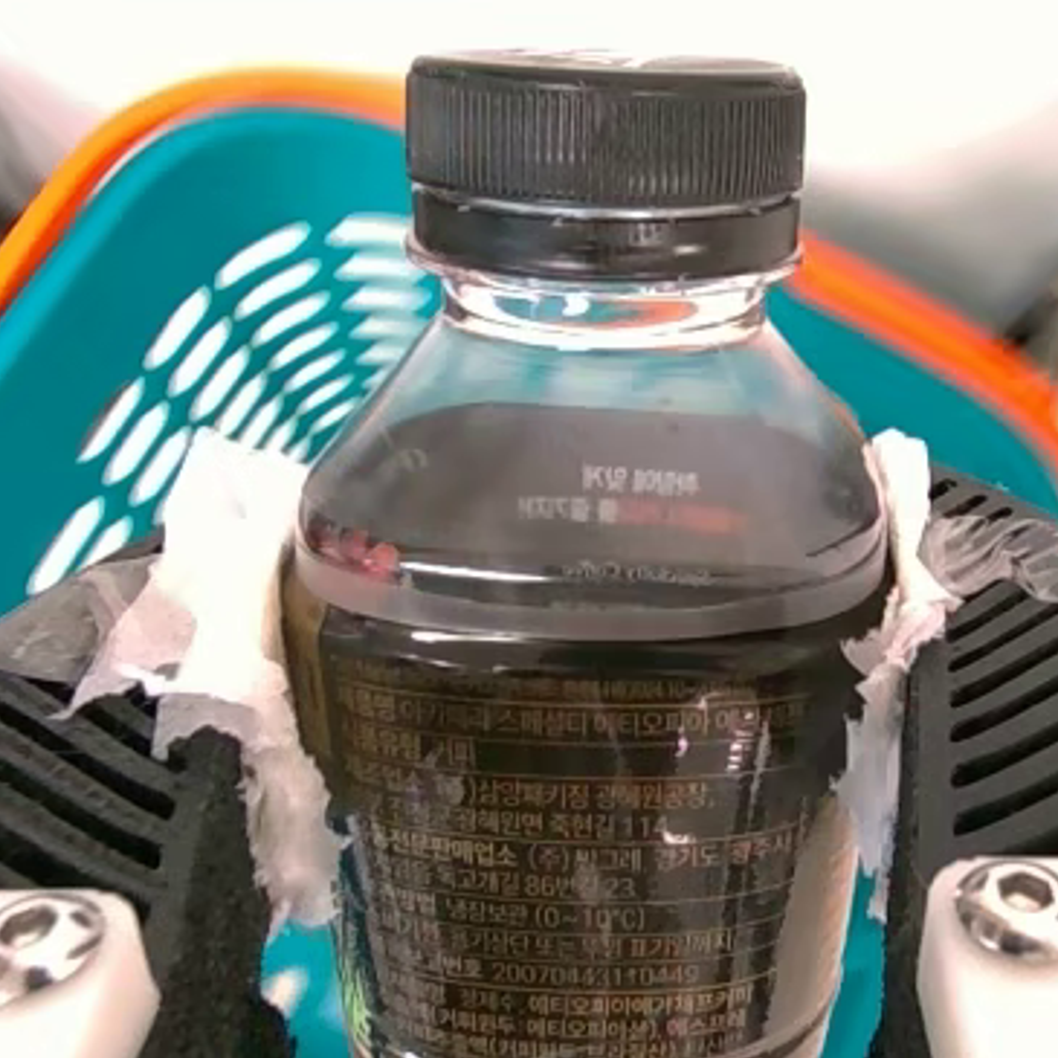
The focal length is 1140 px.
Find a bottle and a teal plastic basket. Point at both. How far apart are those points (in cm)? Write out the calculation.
Bottle: pixel (584, 563), depth ≈ 9.1 cm
Teal plastic basket: pixel (230, 288), depth ≈ 29.3 cm
Difference across the image ≈ 12.5 cm
Depth difference = 29.3 - 9.1 = 20.2 cm
Distance = √(difference across the image² + depth difference²) = √(12.5² + 20.2²) = 23.8 cm
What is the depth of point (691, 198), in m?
0.09
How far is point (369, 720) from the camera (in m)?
0.09
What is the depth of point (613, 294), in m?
0.10
